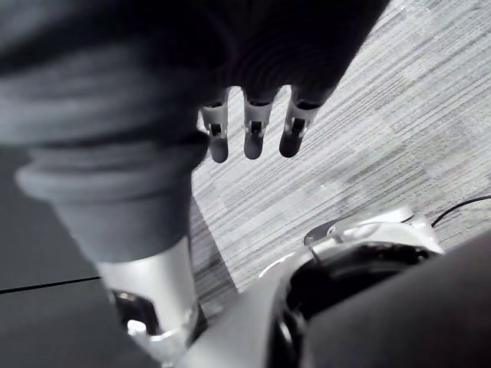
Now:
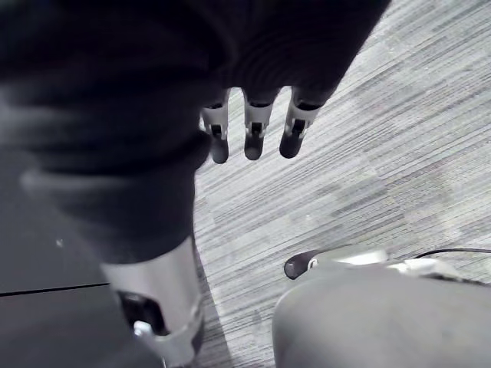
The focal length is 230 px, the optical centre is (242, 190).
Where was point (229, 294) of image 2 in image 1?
[249, 276]
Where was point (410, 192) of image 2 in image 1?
[430, 145]
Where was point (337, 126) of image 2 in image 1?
[343, 87]
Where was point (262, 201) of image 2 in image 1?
[273, 177]
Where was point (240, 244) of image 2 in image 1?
[255, 225]
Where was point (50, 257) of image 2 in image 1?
[61, 250]
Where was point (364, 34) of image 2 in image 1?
on the gripper
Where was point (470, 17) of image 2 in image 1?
out of view
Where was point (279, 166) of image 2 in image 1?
hidden
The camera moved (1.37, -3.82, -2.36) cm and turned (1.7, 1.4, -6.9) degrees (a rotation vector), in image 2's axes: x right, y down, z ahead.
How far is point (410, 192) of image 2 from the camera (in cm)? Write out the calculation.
Same point in image 1: (430, 145)
Lens distortion: small
Without the rotation = (430, 145) rotated by (-1.7, -1.4, 6.9) degrees = (424, 175)
Parallax in y = 175 - 192 = -17 px
Pixels from centre = 175 - 190 = -15 px
Depth = (focal length · move down - pixels from centre · move ahead) / parallax = (230 · (-3.82) - (-15) · (-2.36)) / (-17) = (-878.6 - 35.4) / (-17) = -914 / (-17) = 53.8 cm
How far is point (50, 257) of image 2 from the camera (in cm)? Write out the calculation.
Same point in image 1: (61, 250)
Lens distortion: small
Without the rotation = (61, 250) rotated by (-1.7, -1.4, 6.9) degrees = (44, 235)
Parallax in y = 235 - 257 = -22 px
Pixels from centre = 235 - 190 = 45 px
Depth = (focal length · move down - pixels from centre · move ahead) / parallax = (230 · (-3.82) - 45 · (-2.36)) / (-22) = (-878.6 - (-106.2)) / (-22) = -772.4 / (-22) = 35.1 cm
